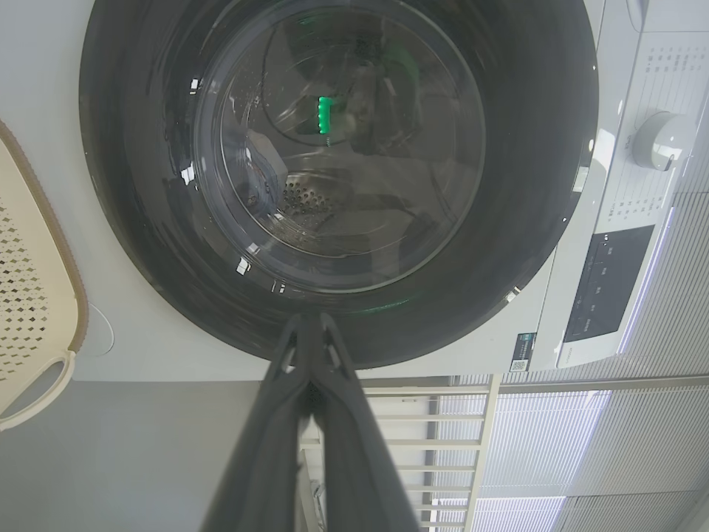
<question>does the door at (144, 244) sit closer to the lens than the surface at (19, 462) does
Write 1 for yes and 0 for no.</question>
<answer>1</answer>
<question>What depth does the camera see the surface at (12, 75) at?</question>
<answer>About 32.8 centimeters</answer>
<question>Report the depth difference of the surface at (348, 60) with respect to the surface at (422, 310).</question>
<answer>About -6.9 centimeters</answer>
